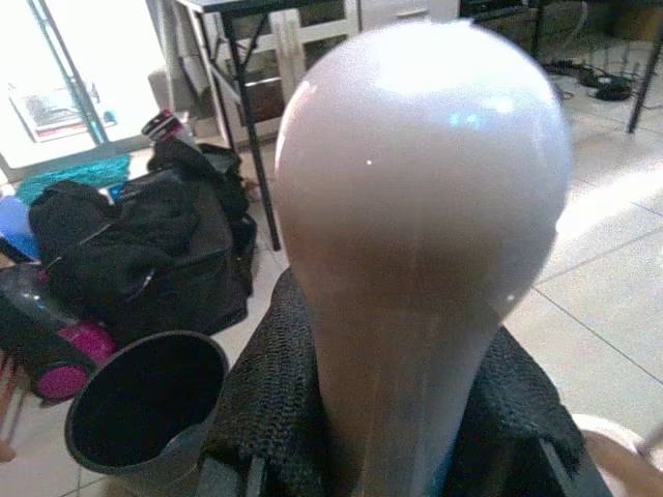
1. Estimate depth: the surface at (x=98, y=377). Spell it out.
twenty-eight inches
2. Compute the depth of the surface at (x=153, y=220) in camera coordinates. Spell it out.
thirty-nine inches
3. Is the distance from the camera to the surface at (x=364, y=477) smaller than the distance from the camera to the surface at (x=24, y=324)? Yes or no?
yes
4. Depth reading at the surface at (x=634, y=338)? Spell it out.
thirty-six inches
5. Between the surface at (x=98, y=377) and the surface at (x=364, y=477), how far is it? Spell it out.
thirty-one inches
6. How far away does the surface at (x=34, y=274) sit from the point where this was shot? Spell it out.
thirty-six inches
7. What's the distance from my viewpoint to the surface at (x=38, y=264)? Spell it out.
thirty-seven inches
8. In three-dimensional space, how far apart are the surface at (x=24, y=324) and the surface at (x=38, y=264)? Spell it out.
five inches
